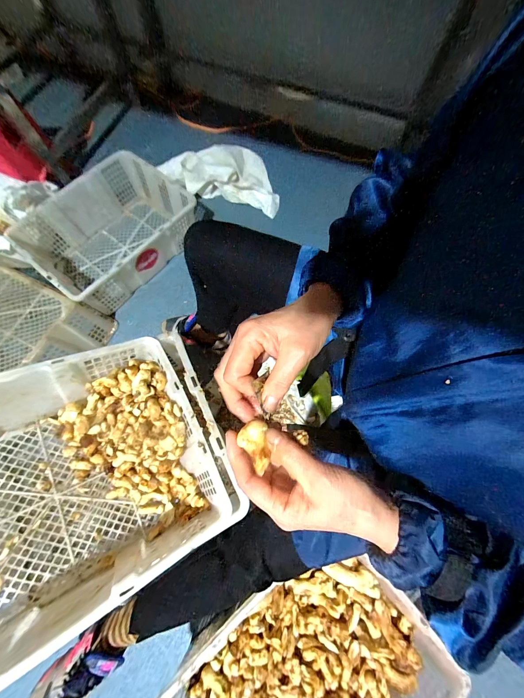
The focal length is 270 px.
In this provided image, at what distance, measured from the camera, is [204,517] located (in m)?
0.458

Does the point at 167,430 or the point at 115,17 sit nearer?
the point at 167,430

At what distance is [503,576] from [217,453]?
14.07 inches

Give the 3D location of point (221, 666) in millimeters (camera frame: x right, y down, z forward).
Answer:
(-85, 653, 543)

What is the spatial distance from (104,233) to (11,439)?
0.746 m

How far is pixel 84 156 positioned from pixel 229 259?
1.307 meters

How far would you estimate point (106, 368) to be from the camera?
19.89 inches

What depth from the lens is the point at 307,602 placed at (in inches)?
22.65

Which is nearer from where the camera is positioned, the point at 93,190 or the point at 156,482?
the point at 156,482

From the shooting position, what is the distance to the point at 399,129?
25.37 inches

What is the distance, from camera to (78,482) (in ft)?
1.583

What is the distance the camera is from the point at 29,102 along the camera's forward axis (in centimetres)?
101.7

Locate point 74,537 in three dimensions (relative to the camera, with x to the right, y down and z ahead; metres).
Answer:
(-0.321, 0.322, 0.450)

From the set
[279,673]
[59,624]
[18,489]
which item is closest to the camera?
[59,624]

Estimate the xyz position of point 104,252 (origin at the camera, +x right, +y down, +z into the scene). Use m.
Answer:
(-0.544, -0.334, 0.912)

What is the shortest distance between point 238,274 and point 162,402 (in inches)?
10.61

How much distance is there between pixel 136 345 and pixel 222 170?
846mm

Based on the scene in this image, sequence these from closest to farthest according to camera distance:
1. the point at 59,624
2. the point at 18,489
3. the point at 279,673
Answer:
1. the point at 59,624
2. the point at 18,489
3. the point at 279,673

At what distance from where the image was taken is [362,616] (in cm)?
57.4

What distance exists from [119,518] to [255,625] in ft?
1.239

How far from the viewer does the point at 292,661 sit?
527 mm

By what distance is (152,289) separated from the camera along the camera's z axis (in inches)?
34.98

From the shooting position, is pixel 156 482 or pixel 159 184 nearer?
pixel 156 482
